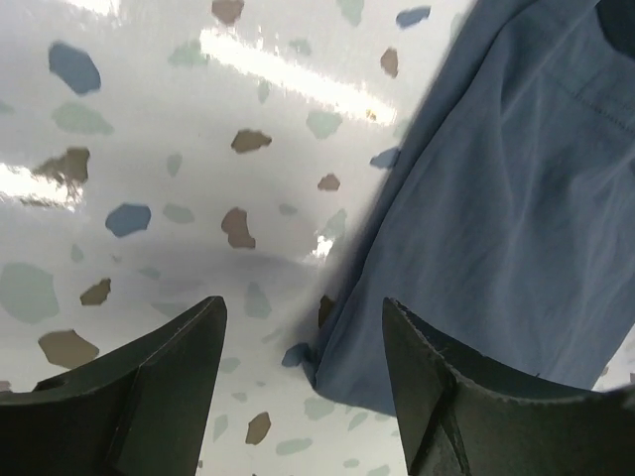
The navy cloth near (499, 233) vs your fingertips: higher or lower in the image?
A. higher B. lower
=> A
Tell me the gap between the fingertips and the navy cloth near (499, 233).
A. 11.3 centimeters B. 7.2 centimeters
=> A
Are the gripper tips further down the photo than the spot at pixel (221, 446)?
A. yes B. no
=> B
